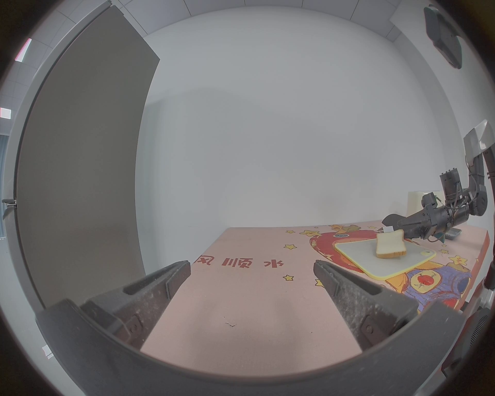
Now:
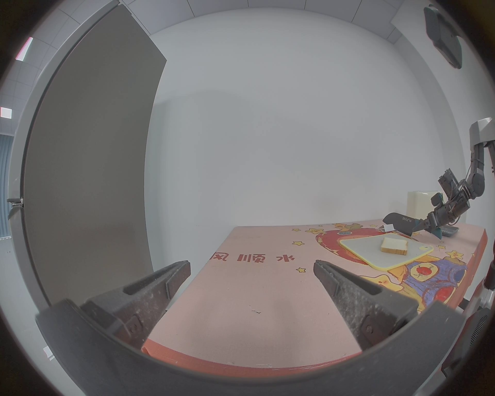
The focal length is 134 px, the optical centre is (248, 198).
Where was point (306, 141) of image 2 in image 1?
[302, 140]
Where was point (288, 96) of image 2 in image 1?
[283, 93]
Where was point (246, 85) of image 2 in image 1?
[240, 83]
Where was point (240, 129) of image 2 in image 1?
[233, 127]
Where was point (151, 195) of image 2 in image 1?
[144, 195]
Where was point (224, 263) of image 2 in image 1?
[209, 268]
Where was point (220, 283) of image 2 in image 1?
[199, 289]
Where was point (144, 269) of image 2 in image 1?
[136, 271]
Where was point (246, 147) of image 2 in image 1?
[239, 146]
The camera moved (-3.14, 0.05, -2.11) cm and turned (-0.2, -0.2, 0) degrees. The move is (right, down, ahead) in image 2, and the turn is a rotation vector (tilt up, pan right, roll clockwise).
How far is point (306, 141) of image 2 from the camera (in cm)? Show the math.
In image 1: (302, 140)
Lens distortion: too large to triangulate
Depth: about 60.7 cm
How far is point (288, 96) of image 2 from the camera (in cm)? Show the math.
In image 1: (283, 93)
Lens distortion: too large to triangulate
Depth: about 60.4 cm
